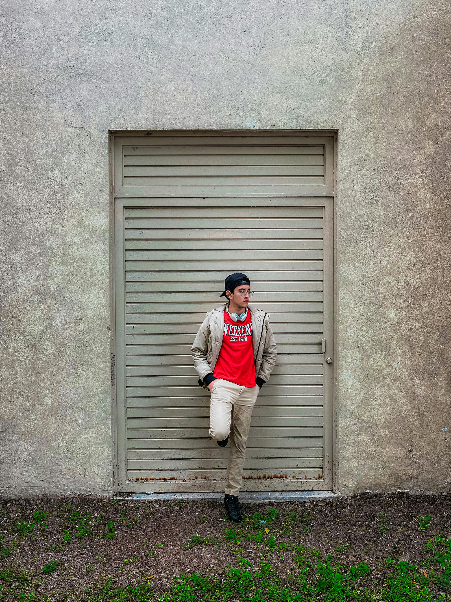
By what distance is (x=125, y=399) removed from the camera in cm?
466

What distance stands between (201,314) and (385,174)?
2.41 metres

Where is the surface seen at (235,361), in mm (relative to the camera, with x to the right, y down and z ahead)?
(100, 594, 4184)

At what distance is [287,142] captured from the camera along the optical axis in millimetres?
4598

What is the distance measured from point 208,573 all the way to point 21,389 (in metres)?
2.57

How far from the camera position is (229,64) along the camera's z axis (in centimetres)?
434

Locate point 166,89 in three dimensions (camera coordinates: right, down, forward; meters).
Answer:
(-0.59, -2.14, 4.35)

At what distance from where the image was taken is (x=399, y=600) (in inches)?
124

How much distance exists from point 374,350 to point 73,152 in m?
3.73

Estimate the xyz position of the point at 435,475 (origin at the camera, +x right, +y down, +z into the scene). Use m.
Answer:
(2.20, 1.82, 4.48)

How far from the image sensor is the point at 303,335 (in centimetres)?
468

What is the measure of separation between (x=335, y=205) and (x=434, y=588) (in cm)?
349

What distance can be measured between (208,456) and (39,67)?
174 inches

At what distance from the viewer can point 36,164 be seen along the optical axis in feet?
14.4

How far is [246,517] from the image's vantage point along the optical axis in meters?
4.19

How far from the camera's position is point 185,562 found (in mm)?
3562

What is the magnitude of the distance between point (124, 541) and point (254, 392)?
5.83 feet

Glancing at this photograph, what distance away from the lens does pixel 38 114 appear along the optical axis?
4.36 m
